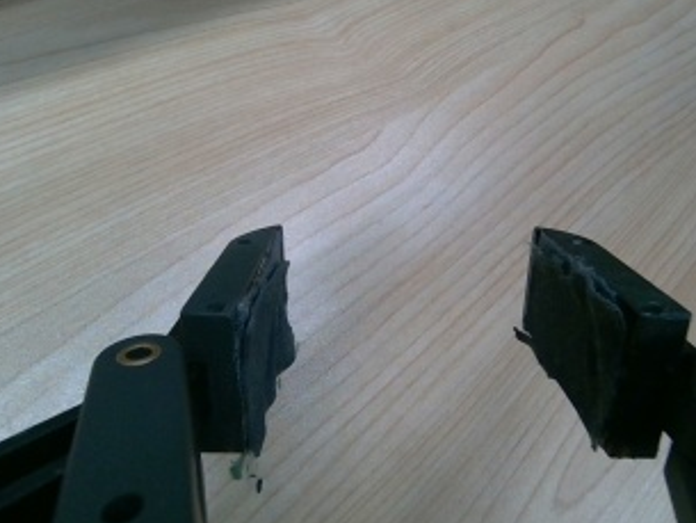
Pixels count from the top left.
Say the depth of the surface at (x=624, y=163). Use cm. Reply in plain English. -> I'd estimate 21.7 centimetres.
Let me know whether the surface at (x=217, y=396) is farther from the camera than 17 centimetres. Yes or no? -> no
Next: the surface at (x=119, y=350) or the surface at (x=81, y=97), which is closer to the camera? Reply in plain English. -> It looks like the surface at (x=119, y=350) is nearer.
